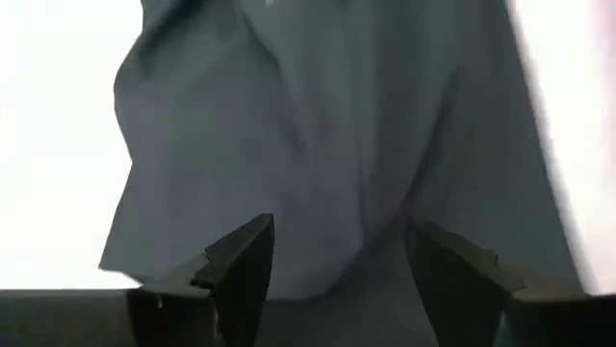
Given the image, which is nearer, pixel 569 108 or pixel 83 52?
pixel 569 108

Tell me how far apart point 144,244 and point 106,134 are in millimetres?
111

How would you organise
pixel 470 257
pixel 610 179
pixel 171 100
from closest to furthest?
pixel 470 257 → pixel 610 179 → pixel 171 100

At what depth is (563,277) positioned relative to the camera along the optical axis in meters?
0.160

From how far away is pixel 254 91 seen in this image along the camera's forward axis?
213 millimetres

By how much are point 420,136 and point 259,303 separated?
13.9cm

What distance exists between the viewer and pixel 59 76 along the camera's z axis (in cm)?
29.5

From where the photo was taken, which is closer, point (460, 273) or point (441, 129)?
point (460, 273)

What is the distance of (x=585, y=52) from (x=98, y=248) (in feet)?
1.171

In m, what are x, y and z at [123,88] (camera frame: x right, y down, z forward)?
(-0.139, -0.065, 0.232)

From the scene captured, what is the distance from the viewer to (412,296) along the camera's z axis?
0.588 feet

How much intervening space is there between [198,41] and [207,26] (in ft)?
0.042

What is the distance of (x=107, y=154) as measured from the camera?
0.860ft

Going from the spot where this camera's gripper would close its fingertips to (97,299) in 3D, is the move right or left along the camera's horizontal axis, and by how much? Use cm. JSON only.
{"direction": "left", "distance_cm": 3.4}

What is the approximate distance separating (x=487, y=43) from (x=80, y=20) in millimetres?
357

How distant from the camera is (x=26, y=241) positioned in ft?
0.885

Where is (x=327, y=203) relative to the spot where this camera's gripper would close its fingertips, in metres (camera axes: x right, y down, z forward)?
(0.001, -0.001, 0.081)

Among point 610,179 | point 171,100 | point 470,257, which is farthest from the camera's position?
point 171,100

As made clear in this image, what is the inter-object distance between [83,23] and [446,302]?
14.98 inches

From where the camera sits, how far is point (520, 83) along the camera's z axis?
7.11 inches

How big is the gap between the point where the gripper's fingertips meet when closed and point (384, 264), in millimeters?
92

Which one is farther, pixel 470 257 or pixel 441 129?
pixel 441 129

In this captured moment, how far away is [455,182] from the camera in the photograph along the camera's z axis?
0.596 feet

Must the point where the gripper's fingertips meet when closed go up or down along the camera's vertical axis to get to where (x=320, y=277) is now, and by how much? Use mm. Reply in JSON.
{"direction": "down", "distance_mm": 43}

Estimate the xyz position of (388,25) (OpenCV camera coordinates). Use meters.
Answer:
(0.049, -0.092, 0.191)

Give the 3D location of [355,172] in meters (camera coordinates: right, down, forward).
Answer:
(0.028, -0.002, 0.186)

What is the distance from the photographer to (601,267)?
157 mm
